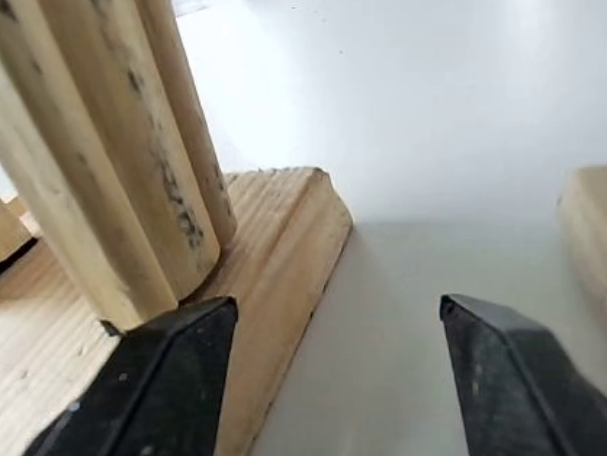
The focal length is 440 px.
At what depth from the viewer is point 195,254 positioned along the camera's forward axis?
10.8 cm

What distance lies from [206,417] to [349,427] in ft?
0.109

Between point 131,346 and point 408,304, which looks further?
point 408,304

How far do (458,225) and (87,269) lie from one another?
93 millimetres

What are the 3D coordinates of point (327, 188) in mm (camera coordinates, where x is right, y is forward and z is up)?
(8, 139, 12)

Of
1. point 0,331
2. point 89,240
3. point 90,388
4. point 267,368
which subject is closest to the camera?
point 90,388

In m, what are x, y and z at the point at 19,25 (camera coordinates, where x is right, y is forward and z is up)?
(-0.041, 0.072, 0.029)

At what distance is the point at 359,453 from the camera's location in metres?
0.089

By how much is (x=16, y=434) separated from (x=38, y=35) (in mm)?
81

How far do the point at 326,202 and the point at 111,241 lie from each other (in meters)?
0.065

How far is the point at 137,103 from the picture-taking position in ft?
0.291

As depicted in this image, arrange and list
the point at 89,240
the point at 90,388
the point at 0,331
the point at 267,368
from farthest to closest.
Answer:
1. the point at 0,331
2. the point at 267,368
3. the point at 89,240
4. the point at 90,388

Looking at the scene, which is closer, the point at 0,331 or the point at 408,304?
the point at 408,304

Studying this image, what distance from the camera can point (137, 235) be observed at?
9.3 cm

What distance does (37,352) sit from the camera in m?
0.119

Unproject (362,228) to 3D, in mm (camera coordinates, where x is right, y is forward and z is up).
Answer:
(19, 142, 0)

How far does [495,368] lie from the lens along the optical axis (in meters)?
0.066

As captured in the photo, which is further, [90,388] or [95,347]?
[95,347]

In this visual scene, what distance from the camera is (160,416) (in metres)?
0.064

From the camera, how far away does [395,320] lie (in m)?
0.109

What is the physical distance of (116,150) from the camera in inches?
3.45

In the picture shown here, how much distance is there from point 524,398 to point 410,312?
0.052 metres

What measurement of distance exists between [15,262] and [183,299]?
8.8 centimetres
